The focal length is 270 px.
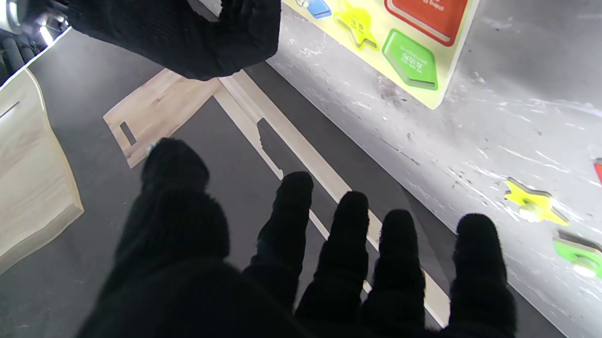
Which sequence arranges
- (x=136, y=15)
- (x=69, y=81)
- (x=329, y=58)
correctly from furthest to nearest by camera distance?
(x=69, y=81)
(x=329, y=58)
(x=136, y=15)

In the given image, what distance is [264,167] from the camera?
0.533m

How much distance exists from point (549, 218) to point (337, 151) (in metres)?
0.333

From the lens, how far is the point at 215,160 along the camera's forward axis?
1.825 feet

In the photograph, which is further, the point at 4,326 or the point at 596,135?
the point at 4,326

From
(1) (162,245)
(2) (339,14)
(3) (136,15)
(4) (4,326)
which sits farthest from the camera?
(4) (4,326)

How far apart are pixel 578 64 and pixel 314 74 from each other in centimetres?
27.0

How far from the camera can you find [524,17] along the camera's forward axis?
10.7 centimetres

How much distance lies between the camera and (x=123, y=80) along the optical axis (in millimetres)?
642

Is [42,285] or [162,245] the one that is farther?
[42,285]

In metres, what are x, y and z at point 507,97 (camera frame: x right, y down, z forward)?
(0.109, -0.038, 0.142)

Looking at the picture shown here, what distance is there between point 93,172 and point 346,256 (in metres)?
0.656

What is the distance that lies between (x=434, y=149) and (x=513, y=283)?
0.227 metres

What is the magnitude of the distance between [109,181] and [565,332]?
30.47 inches

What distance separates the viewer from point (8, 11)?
15.7 cm

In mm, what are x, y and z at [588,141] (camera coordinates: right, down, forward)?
(133, -13, 124)

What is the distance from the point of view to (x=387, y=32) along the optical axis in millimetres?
177

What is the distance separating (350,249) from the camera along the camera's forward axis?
126 mm

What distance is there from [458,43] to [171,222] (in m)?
0.156

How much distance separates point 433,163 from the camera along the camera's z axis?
26.9 cm

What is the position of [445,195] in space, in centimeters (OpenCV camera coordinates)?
(15.8, 2.9, 30.0)

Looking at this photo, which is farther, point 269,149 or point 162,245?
point 269,149

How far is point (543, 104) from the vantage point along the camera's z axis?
12.9 centimetres
